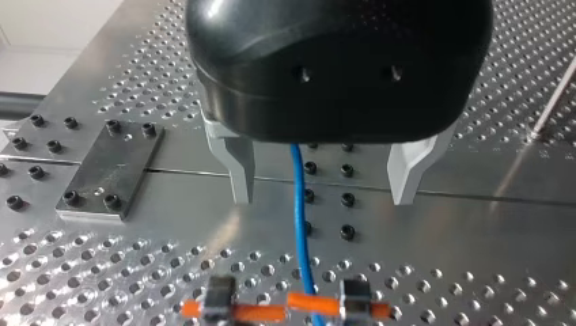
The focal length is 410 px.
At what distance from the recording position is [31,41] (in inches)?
64.93

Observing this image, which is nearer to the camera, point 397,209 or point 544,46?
point 397,209

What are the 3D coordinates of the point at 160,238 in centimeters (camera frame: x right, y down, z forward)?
(-9.1, 4.3, 28.7)

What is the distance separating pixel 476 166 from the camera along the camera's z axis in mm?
341

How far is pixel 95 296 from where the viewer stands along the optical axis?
0.841 feet

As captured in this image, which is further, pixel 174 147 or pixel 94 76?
pixel 94 76

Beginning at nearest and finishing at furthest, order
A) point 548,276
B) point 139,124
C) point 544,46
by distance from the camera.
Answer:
point 548,276
point 139,124
point 544,46

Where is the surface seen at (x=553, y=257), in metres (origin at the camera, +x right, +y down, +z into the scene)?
(0.178, 0.056, 0.282)

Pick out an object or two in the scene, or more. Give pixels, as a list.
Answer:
- blue cable (303, 258)

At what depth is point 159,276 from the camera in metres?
0.267

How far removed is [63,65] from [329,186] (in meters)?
1.655

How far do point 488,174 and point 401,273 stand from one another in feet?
0.407

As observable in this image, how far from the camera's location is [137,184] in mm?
315

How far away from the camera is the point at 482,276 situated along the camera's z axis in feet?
0.890

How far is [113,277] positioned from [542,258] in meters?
0.285

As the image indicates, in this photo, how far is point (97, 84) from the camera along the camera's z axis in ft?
1.333

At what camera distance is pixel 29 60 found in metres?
1.641

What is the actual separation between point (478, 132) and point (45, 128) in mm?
381
